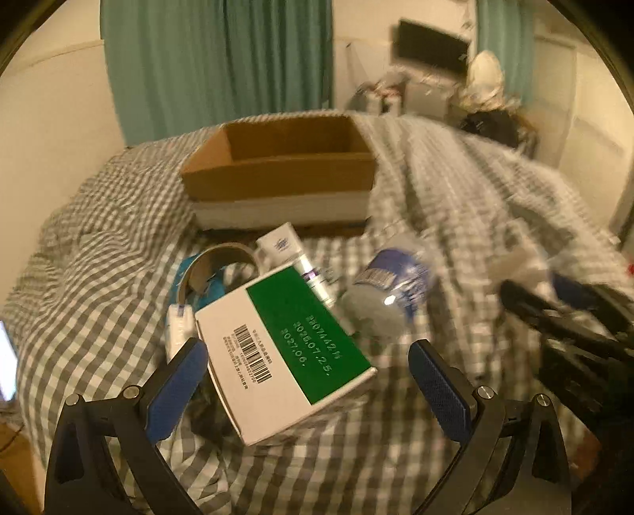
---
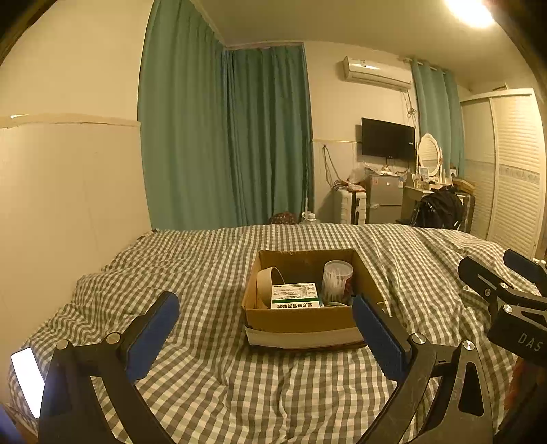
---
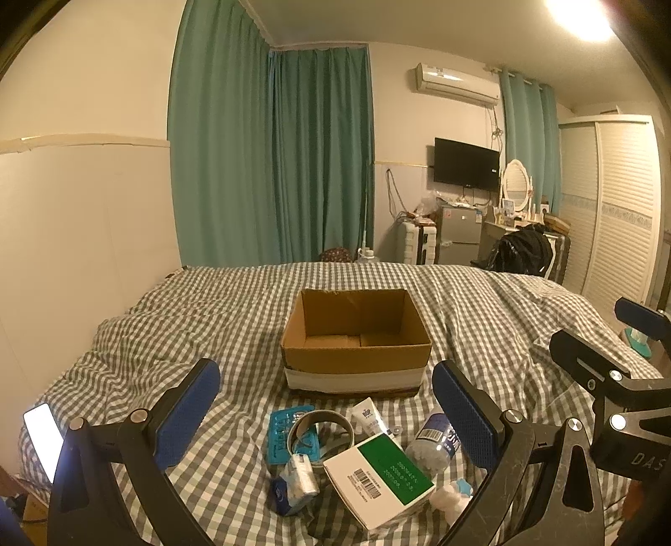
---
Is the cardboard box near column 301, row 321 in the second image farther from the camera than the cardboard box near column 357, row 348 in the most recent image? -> no
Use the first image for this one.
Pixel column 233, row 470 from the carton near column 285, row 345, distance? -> about 12.6 centimeters
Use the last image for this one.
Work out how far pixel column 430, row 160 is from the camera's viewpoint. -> about 208.0 centimeters
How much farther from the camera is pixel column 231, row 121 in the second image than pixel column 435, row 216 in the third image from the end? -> 182.6 centimeters
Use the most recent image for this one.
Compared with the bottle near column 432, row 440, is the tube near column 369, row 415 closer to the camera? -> no
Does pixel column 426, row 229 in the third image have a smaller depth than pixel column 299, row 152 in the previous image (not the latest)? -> yes
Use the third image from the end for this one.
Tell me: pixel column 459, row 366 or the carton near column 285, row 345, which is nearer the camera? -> the carton near column 285, row 345
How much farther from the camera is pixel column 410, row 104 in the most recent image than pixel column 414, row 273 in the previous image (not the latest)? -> 146.2 centimeters
